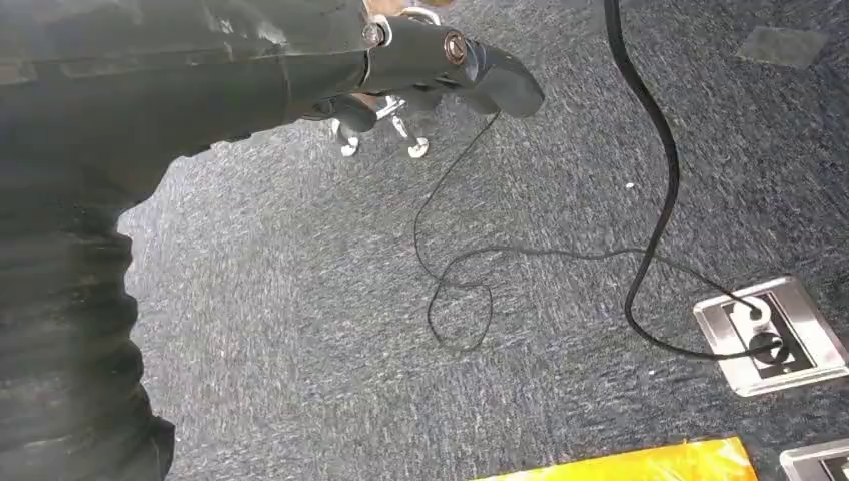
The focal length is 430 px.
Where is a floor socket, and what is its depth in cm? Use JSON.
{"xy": [809, 361], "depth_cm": 45.6}
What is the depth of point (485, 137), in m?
0.806
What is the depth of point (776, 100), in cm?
57.0
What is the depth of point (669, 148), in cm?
25.3
